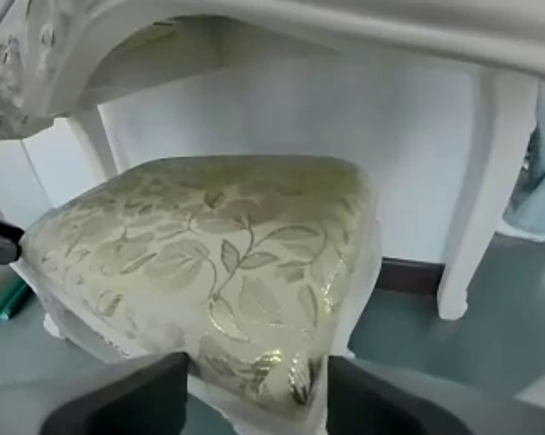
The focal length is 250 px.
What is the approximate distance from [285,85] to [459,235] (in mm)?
430

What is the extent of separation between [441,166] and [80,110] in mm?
836

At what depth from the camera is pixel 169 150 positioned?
632mm

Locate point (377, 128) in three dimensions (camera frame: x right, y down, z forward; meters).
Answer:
(0.196, -0.167, 0.452)

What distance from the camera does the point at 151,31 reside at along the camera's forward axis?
322mm

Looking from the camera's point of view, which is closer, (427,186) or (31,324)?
(427,186)

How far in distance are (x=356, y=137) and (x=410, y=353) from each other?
463 mm

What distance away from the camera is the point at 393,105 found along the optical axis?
0.419 metres

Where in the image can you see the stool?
[208,247]

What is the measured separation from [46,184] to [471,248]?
60.41 inches

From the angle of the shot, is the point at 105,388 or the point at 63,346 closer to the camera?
the point at 105,388

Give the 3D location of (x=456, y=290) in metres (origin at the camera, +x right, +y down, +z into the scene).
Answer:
(0.378, 0.144, 0.447)

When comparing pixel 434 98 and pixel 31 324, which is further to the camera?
pixel 31 324

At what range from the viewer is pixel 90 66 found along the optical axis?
12.6 cm

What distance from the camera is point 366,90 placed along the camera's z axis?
422 mm

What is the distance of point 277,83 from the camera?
0.465m

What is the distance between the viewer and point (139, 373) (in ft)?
0.210

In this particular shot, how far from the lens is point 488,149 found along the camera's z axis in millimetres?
315
